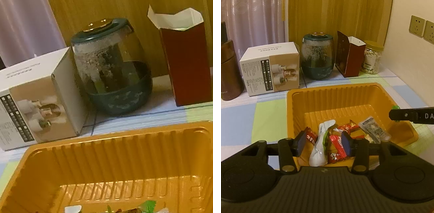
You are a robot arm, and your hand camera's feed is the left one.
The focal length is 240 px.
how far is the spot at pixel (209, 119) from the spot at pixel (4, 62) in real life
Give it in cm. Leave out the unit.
140.3
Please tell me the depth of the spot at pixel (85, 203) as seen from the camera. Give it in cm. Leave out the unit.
31.4
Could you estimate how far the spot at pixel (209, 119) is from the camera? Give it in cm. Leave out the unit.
37.0
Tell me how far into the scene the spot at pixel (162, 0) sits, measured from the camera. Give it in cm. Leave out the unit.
44.8
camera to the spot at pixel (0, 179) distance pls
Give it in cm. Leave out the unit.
42.2
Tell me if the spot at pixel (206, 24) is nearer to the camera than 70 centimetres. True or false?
true
